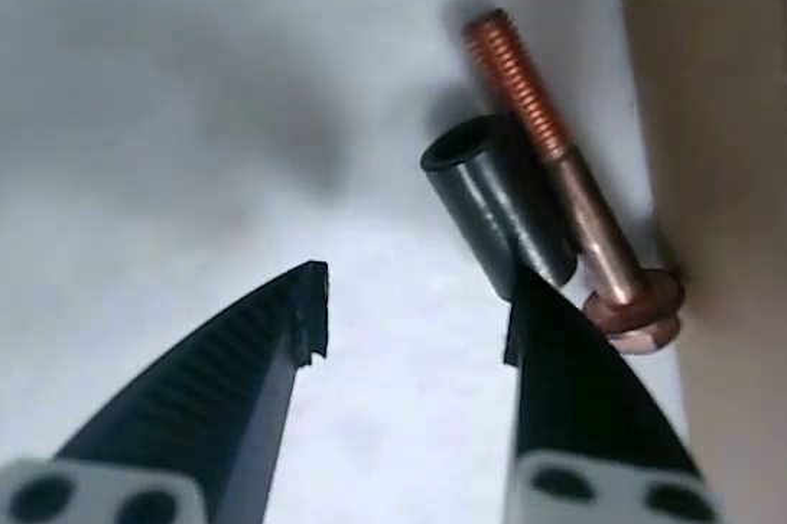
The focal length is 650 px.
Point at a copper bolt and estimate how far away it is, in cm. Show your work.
Location: (634, 303)
Edges: (465, 39), (663, 345)
Apparent size = √((663 - 465)² + (345 - 39)²) = 364 px
Actual size ≈ 7.7 cm
Distance = focal length · actual size / apparent size = 650 · 7.7 / 364 = 13.8 cm
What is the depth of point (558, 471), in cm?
7.9
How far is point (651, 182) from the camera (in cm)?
14.3
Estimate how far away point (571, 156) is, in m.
0.13
